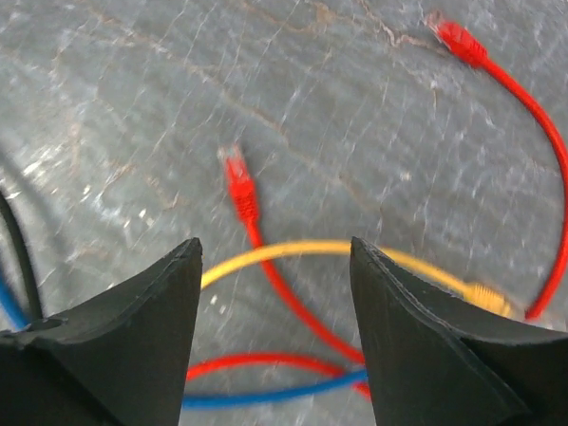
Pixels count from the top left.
In which direction and by how much should the end effector translate sideways to align with the red plug at pixel [237, 175]?
A) right by 0.8 in
B) left by 0.8 in
=> B
How much more forward travel do the fingers need to be level with the red plug at pixel [237, 175]?
A) 8.0 in
B) 4.6 in
C) 2.7 in
D) 1.6 in
=> C
